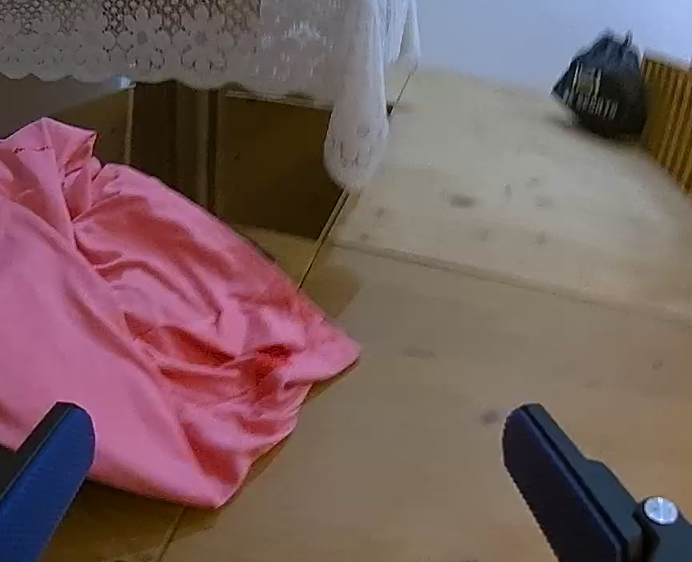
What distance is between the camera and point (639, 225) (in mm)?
673

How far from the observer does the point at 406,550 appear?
234 millimetres

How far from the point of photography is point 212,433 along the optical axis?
256 mm

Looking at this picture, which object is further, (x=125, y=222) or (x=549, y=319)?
(x=549, y=319)

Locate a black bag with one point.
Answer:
[604,90]

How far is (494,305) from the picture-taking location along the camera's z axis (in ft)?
1.447

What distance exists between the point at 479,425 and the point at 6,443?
28.1cm

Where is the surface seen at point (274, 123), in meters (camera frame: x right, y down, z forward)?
(-0.147, -0.331, 0.996)

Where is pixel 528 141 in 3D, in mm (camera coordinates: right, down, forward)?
(396, -292, 980)

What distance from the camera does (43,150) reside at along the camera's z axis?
29.4cm

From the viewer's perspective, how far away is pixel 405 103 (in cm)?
107.6

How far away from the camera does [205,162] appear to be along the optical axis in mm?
853

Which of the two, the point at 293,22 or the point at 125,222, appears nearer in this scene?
the point at 125,222

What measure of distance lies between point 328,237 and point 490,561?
0.350m

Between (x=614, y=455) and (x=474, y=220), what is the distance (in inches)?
13.89

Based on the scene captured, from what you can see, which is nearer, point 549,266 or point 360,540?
point 360,540

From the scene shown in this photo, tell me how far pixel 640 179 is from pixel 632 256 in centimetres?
45.4

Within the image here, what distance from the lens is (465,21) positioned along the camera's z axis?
1500 millimetres
